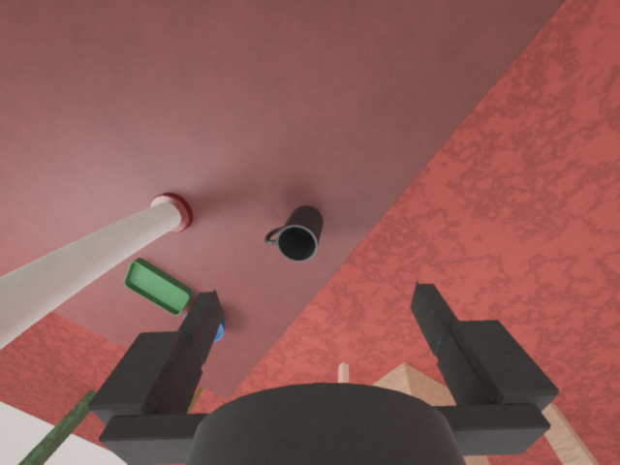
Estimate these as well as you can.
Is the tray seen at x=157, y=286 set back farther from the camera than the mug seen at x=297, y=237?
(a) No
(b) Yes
(b)
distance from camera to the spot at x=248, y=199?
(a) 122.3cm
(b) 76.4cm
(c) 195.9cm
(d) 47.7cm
(d)
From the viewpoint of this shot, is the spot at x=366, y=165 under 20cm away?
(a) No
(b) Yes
(a)
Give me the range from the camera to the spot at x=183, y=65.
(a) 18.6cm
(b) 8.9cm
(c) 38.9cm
(c)
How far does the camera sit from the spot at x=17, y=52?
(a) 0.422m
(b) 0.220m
(a)
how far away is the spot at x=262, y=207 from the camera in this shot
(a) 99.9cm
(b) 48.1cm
(b)
